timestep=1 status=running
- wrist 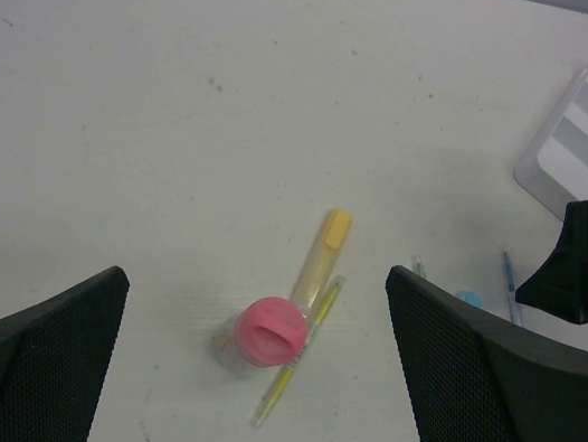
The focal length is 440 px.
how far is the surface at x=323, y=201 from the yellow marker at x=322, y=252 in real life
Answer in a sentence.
It's about 6 centimetres.
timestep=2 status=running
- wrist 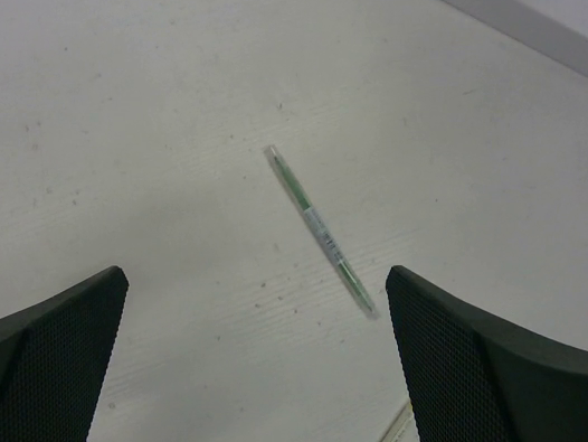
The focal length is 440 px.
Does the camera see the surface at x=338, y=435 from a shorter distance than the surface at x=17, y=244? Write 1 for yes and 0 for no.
0
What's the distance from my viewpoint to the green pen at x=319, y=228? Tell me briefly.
Maybe 33 centimetres.
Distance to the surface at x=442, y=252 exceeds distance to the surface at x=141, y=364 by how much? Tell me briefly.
Around 6 centimetres, I think.
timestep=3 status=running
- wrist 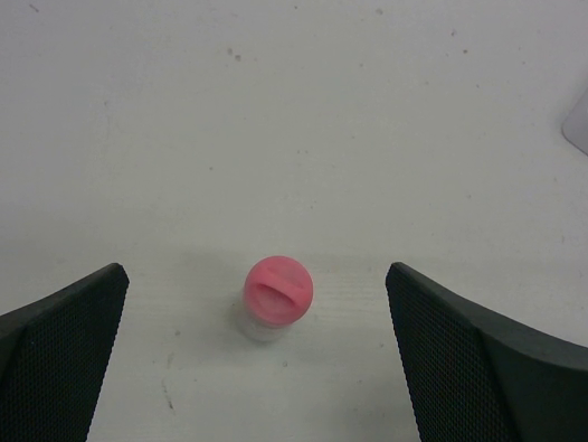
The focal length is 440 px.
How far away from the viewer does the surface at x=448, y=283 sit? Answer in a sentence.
It's about 41 centimetres away.
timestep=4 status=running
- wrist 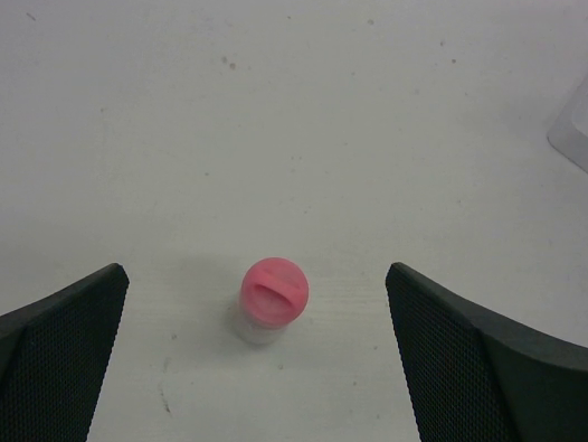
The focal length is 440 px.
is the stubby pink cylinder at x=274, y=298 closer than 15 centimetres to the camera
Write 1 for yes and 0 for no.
0
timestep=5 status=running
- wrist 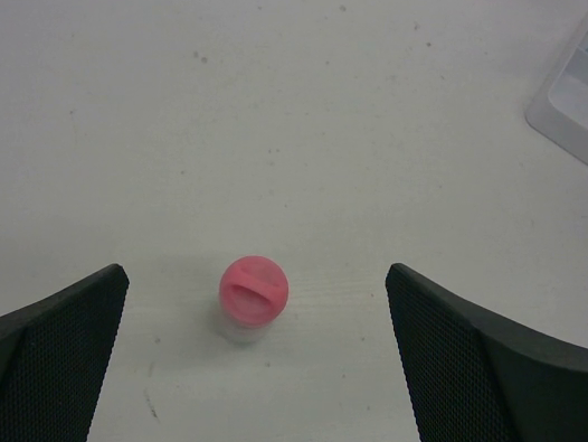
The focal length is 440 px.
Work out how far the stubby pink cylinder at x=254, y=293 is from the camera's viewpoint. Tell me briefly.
25 centimetres or so.
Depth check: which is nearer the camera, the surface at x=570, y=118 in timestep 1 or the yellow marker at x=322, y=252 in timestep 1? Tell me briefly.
Should be the yellow marker at x=322, y=252 in timestep 1.
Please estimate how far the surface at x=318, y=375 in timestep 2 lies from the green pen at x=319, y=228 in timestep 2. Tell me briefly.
Estimated: 11 centimetres.
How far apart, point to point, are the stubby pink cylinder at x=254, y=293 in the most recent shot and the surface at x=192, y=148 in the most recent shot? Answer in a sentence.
They're about 21 centimetres apart.
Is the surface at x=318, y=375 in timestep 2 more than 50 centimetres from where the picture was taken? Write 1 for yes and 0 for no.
0
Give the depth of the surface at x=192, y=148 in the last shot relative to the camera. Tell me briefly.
About 42 centimetres from the camera.
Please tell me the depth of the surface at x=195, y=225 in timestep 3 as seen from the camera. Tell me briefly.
Estimated at 39 centimetres.
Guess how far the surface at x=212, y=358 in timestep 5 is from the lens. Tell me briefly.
Close to 35 centimetres.
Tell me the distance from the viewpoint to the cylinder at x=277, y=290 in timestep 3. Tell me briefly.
About 25 centimetres from the camera.
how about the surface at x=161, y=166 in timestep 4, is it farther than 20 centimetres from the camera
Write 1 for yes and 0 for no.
1
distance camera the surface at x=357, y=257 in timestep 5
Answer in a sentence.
It's roughly 41 centimetres from the lens.
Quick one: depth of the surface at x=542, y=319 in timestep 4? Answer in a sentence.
That's 42 centimetres.
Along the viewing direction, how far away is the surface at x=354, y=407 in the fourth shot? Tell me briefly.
36 centimetres, roughly.
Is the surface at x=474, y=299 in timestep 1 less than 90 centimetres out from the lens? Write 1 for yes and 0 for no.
1
